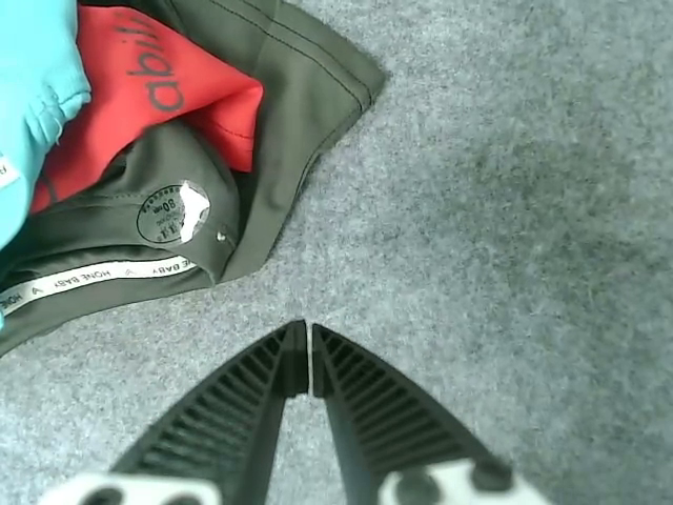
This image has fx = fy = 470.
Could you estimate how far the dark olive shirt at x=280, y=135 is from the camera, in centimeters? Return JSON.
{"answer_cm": 21.8}
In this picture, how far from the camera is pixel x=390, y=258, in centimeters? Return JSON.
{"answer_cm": 22.5}
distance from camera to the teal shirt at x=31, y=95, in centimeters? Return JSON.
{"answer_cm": 15.5}
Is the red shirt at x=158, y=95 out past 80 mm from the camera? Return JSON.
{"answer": true}
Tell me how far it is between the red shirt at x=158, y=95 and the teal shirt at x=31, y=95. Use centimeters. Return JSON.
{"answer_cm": 4.0}
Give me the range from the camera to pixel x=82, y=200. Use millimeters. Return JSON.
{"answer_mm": 201}
